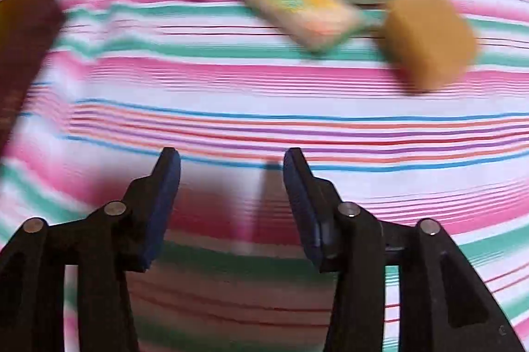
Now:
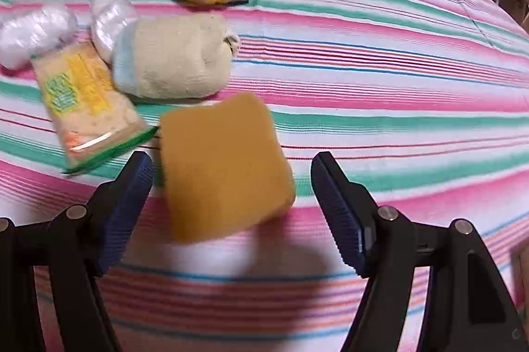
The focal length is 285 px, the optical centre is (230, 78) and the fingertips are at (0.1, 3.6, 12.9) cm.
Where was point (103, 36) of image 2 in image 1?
out of view
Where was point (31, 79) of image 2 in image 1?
[224, 1]
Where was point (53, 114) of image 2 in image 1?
[285, 13]
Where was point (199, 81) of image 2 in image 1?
out of view
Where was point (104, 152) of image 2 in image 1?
[341, 37]
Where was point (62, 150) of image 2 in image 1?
[292, 46]
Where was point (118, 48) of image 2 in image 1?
out of view
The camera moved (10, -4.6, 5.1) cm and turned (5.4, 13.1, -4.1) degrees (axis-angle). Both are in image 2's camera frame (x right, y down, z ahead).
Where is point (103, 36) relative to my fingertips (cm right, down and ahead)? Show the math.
Match in image 1: out of view, so can't triangulate
Depth by eye ≈ 18.2 cm
Right of the camera ≈ -8.8 cm
Down from the camera ≈ -2.9 cm
From the fingertips = (right, down, depth) − fingertips = (-8.8, -2.9, 18.2) − (0.1, 3.6, 12.9) = (-8.9, -6.5, 5.3) cm
Between the fingers? no
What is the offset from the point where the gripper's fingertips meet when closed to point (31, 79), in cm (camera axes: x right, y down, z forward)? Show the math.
Match in image 1: (224, 1)
Lens distortion: too large to triangulate
Depth by eye ≈ 18.3 cm
Right of the camera ≈ -15.6 cm
Down from the camera ≈ 0.1 cm
From the fingertips = (right, down, depth) − fingertips = (-15.6, 0.1, 18.3) − (0.1, 3.6, 12.9) = (-15.7, -3.5, 5.4) cm
Between the fingers? no
